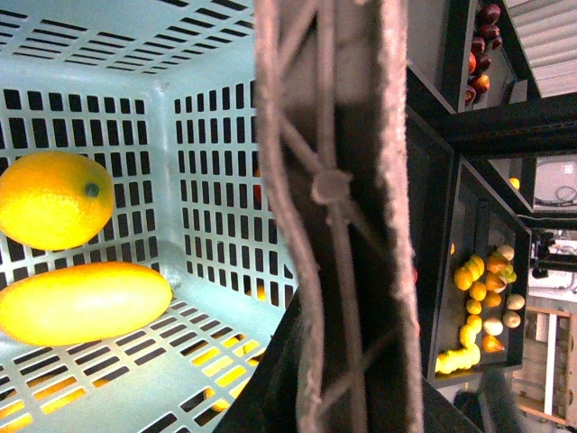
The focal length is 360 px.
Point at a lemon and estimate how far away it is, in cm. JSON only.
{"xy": [54, 198], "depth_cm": 21.5}
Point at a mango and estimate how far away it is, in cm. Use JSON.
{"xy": [81, 302], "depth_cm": 24.4}
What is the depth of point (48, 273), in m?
0.25
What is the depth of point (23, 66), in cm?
24.3
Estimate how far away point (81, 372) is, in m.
0.25
